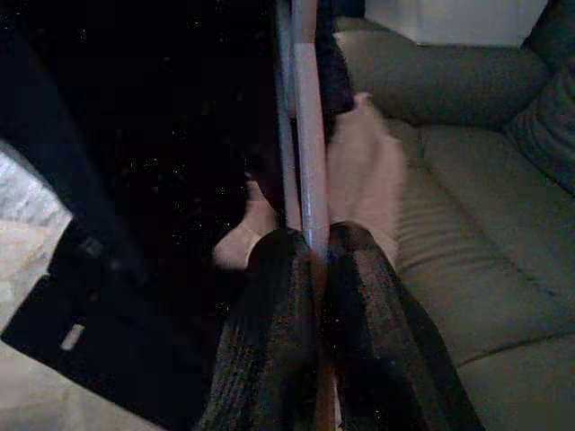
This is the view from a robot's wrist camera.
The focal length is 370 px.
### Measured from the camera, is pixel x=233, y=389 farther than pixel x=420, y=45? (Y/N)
N

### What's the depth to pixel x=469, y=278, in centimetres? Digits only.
51.0

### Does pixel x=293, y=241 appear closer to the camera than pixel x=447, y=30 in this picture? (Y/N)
Y

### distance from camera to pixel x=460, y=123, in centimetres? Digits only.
85.9

